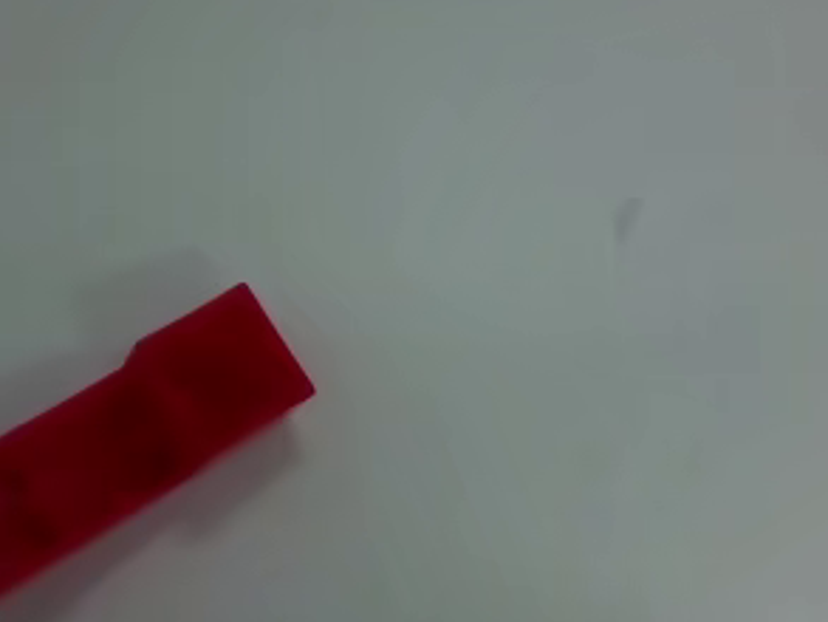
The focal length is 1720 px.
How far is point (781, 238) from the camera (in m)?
0.21
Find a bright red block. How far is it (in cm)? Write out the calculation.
Position in the image: (213, 377)
Endpoints: (68, 400), (137, 507)
Apparent size = √((137 − 68)² + (507 − 400)²) = 127 px
Physical size ≈ 1.5 cm
Distance = focal length × physical size ÷ apparent size = 1720 × 1.5 ÷ 127 = 20.3 cm
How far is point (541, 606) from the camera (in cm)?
20.4
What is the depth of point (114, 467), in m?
0.20
